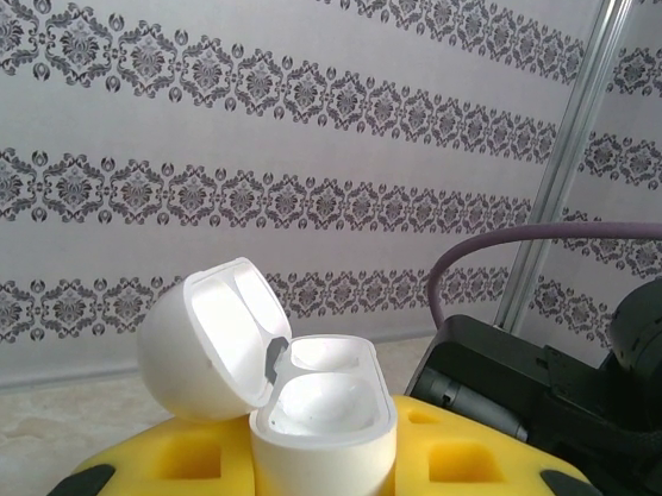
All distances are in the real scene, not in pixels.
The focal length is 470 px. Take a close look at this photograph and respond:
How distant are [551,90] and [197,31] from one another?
58.8cm

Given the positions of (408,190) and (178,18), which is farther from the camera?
(408,190)

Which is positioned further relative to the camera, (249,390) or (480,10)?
(480,10)

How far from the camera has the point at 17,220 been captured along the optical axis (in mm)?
443

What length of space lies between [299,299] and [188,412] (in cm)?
58.9

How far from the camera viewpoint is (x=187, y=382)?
0.07 meters

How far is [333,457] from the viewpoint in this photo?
0.198 ft

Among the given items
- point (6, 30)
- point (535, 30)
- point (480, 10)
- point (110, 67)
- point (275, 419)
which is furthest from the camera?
point (535, 30)

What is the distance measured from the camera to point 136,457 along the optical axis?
6.6cm

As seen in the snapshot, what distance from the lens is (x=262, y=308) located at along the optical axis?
98 millimetres

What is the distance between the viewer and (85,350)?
1.707ft

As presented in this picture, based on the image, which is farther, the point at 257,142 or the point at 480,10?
the point at 480,10

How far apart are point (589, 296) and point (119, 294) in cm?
73.8

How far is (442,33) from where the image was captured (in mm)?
623

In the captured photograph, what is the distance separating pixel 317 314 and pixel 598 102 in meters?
0.59

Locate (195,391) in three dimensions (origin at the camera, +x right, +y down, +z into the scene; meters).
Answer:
(-0.019, 0.020, 0.066)

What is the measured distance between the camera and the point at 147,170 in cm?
49.0

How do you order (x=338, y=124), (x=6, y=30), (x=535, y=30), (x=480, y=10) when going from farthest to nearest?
(x=535, y=30)
(x=480, y=10)
(x=338, y=124)
(x=6, y=30)

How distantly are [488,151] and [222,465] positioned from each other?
0.76 metres

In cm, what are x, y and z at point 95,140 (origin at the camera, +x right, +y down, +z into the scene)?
(-23.2, -10.6, 45.5)

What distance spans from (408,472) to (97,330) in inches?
21.11

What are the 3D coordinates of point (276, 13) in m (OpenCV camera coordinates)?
(-0.059, -0.254, 0.503)

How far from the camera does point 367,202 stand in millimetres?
660
